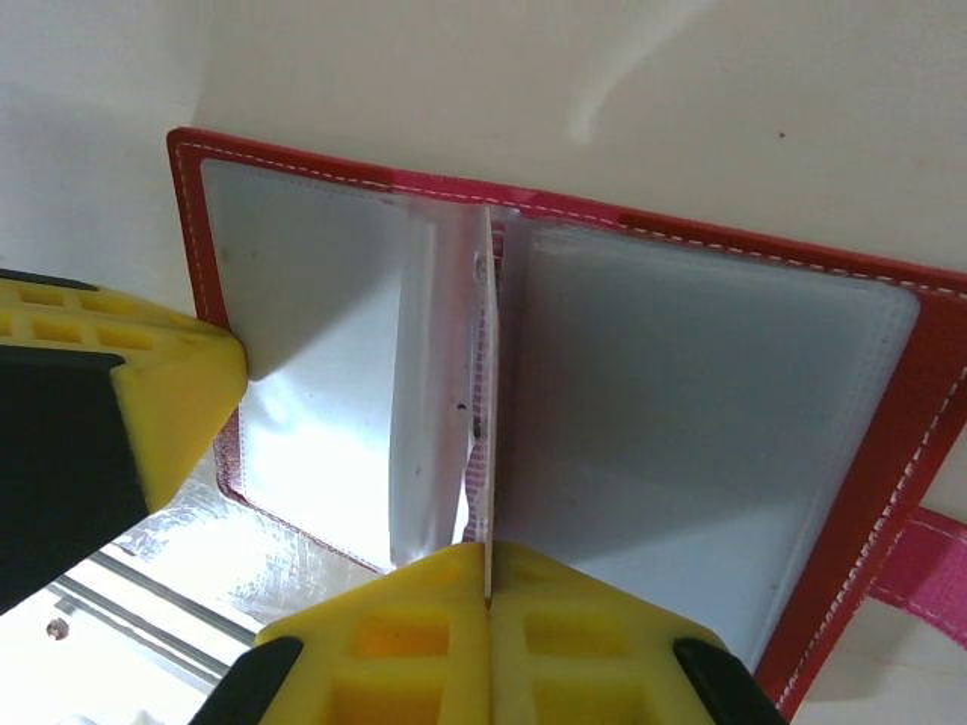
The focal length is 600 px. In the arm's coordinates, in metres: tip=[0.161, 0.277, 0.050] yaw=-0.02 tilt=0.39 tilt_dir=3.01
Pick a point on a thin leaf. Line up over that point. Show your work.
Thin leaf: pixel (487, 348)
Where the gripper would land: (550, 464)
Gap right in the picture: about -0.013 m
Gap up in the picture: about 0.025 m
Picture right, in the arm's axes = (cos(yaw), sin(yaw)) = (cos(-0.02), sin(-0.02)) = (1.000, -0.020)
Picture up, in the arm's axes = (-sin(yaw), cos(yaw)) = (0.020, 1.000)
Move = gap right * picture right + gap up * picture up = -0.013 * (1.000, -0.020) + 0.025 * (0.020, 1.000) = (-0.012, 0.025) m
Goal = tip + move = (0.161, 0.277) + (-0.012, 0.025) = (0.149, 0.302) m
Distance to move = sqrt((-0.012)^2 + 0.025^2) = 0.028 m
Lined up before the move (within 0.02 m)? 0.028 >= 0.02, so no
